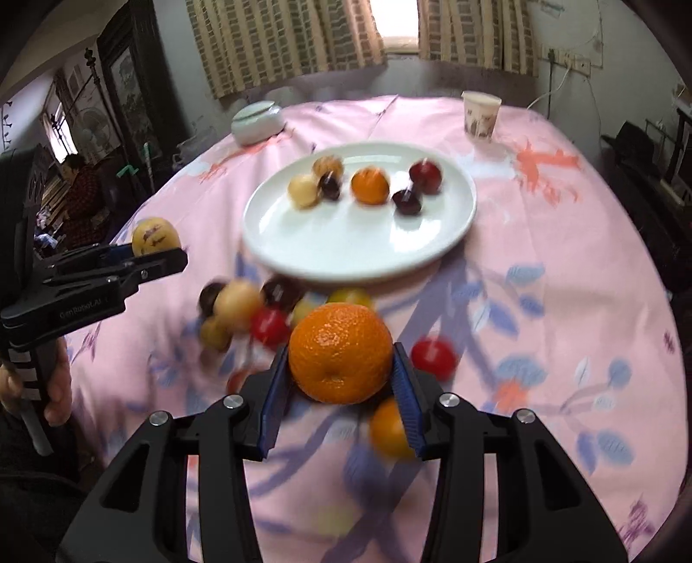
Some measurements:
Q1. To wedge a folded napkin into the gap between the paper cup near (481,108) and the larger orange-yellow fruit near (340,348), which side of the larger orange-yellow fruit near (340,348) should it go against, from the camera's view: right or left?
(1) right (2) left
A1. 1

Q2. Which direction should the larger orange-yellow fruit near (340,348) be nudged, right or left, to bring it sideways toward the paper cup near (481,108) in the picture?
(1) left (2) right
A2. 2

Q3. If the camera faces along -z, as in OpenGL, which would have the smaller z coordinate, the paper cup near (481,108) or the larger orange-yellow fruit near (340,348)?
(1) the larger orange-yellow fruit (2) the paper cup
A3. 2

